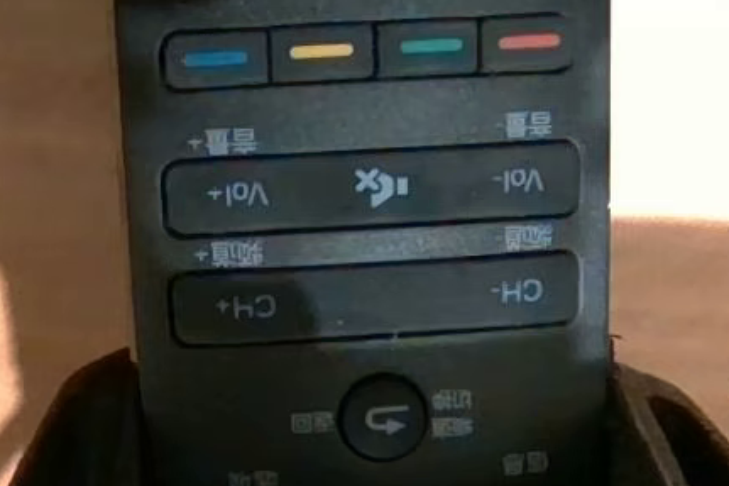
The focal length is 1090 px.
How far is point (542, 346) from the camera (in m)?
0.104
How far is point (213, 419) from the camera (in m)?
0.104
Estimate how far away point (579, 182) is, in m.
0.101
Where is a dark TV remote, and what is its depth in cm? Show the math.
Position in the image: (376, 219)
Opposite edges: (149, 443), (601, 441)
Size in the image = √((601 − 149)² + (443 − 441)²) = 452 px
Physical size ≈ 4.4 cm
Distance from the camera = focal length × physical size / size in the image = 1090 × 4.4 / 452 = 10.6 cm
